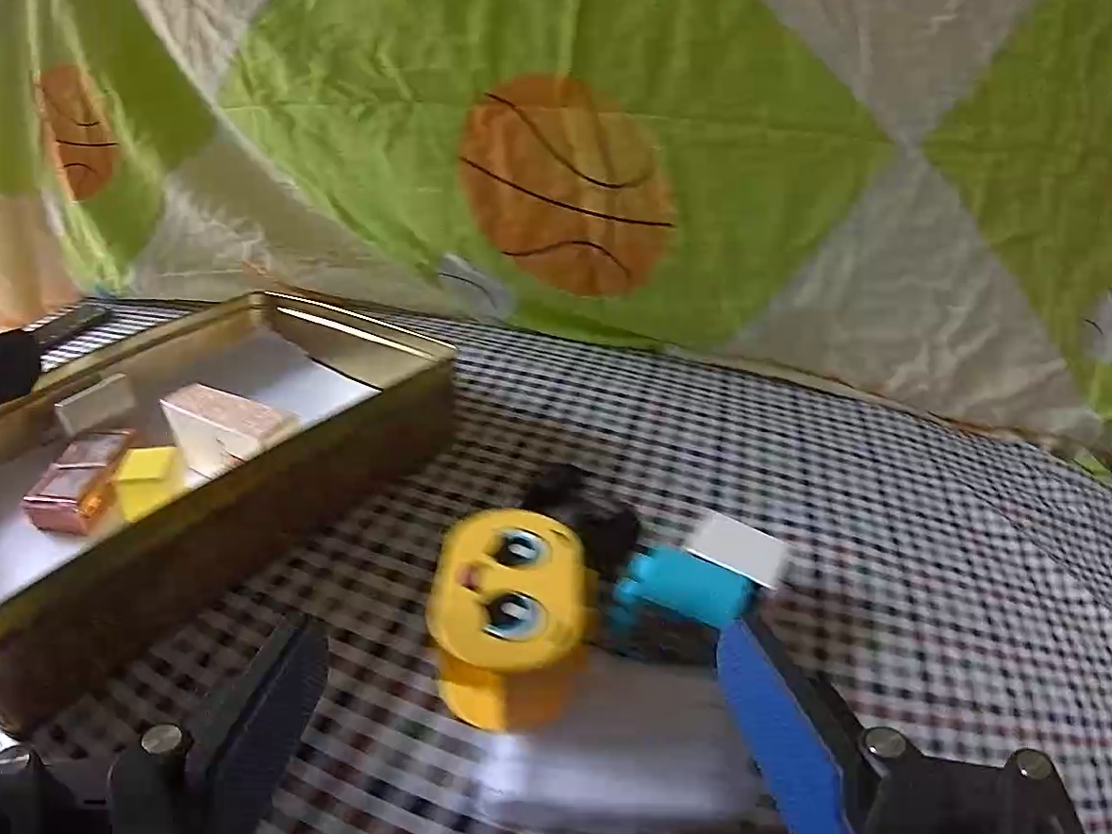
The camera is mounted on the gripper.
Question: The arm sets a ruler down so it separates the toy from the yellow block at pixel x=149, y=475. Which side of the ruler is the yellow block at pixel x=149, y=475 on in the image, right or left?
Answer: left

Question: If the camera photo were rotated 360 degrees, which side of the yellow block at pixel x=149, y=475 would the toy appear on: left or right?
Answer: right

